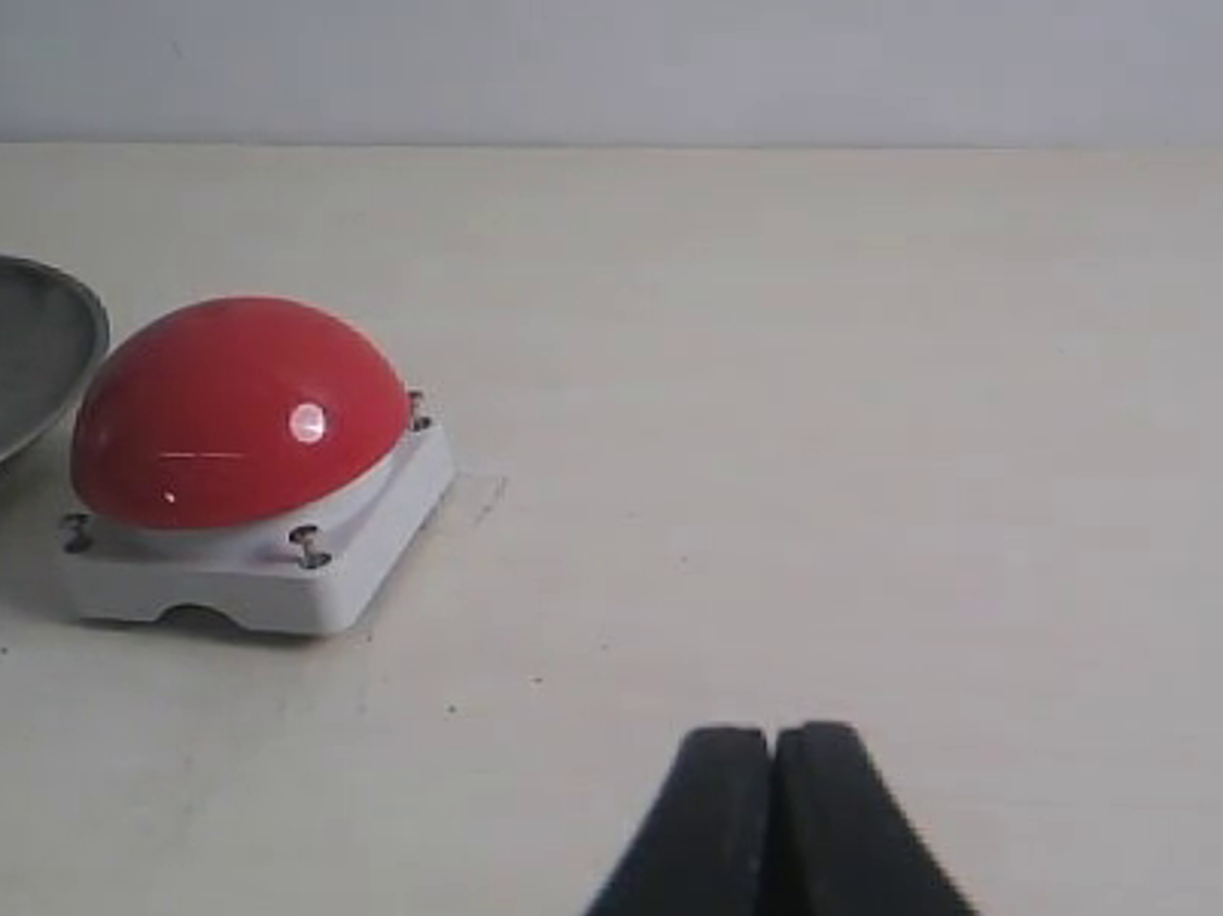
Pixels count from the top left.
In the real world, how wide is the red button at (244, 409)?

8.7 cm

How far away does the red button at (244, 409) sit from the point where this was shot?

39.8 cm

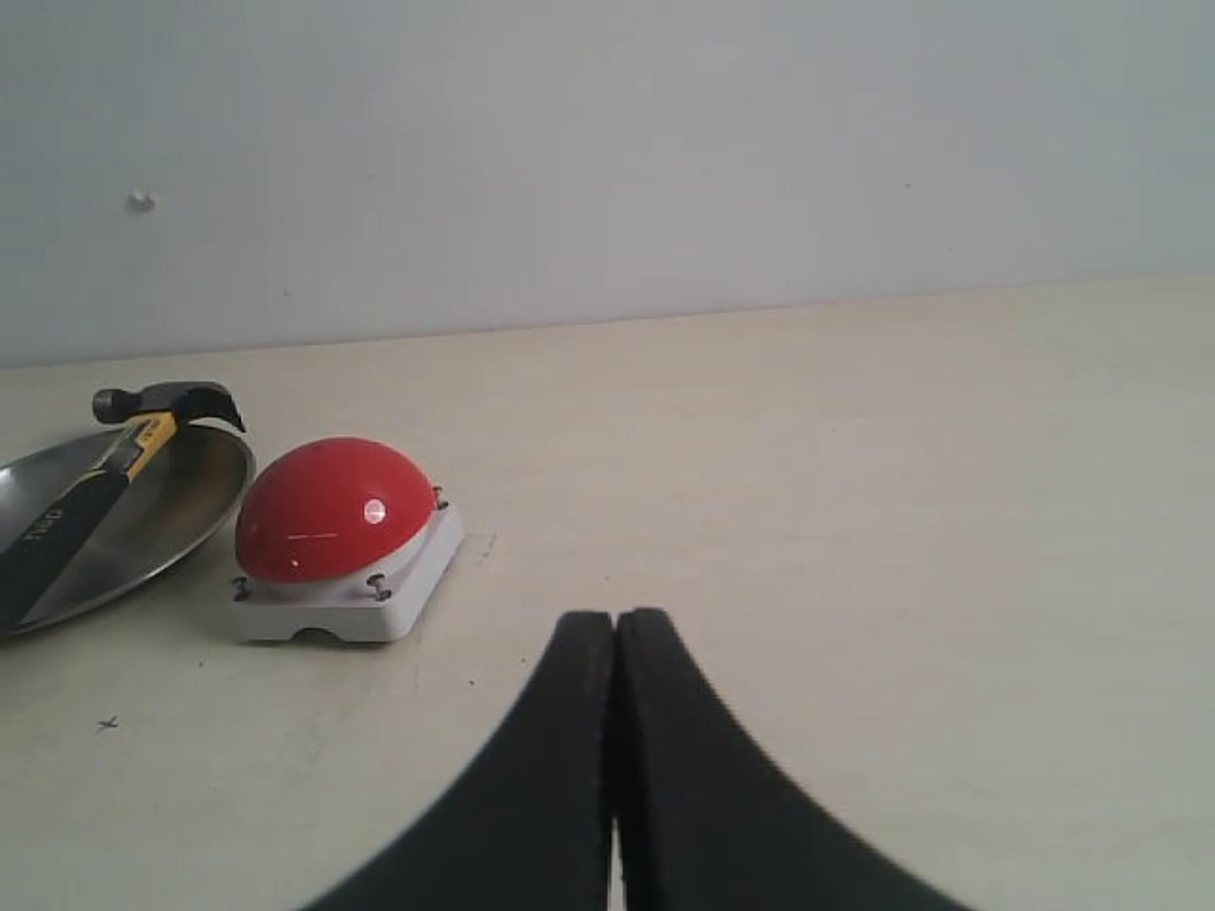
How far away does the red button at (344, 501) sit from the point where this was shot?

41.3 cm

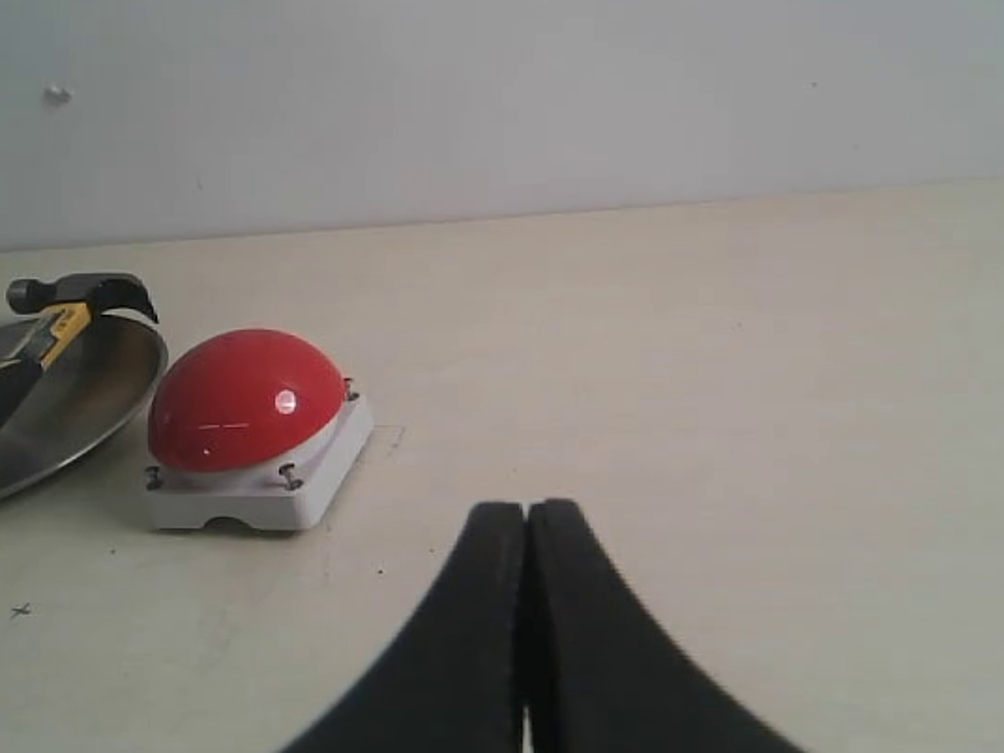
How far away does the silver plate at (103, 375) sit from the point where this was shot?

56.4 cm

